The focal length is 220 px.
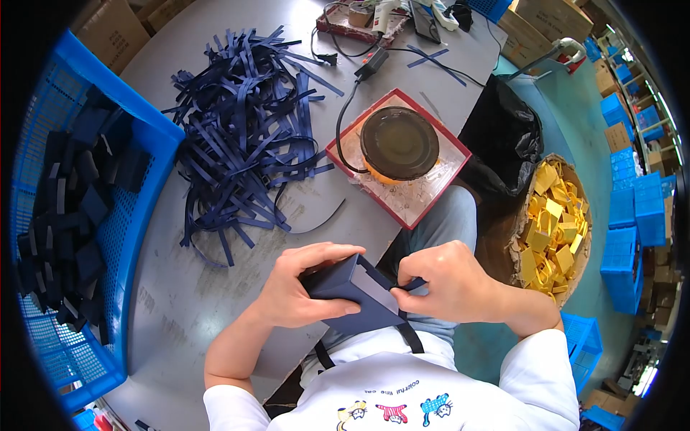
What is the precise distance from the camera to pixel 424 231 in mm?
485

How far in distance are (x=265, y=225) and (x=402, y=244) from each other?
359 millimetres

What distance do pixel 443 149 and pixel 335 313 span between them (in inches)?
13.54

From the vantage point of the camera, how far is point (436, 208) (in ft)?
1.533

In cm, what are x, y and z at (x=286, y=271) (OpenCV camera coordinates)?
(-6.2, 4.8, 19.7)

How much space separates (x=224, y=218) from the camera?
329mm

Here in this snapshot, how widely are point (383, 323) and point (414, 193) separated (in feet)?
0.744

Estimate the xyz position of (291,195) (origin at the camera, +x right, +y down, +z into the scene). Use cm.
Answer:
(-10.4, -4.1, 35.5)

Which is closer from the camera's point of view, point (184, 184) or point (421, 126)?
point (421, 126)

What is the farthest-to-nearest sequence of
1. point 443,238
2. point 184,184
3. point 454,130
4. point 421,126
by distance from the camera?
1. point 443,238
2. point 454,130
3. point 184,184
4. point 421,126

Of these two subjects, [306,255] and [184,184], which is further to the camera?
[184,184]

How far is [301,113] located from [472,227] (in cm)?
42.1

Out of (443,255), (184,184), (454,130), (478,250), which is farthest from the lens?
(478,250)

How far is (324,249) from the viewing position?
203mm

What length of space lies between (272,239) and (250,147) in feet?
0.558

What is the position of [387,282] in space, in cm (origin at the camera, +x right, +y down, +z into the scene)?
(3.7, 6.9, 23.8)

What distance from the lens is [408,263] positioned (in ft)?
0.680

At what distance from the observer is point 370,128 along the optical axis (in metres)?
0.294

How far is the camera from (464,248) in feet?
0.673

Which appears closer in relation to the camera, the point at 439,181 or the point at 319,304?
the point at 319,304

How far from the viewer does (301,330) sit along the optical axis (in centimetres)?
33.6

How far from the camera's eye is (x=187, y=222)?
325 millimetres

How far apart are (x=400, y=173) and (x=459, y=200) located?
8.84 inches
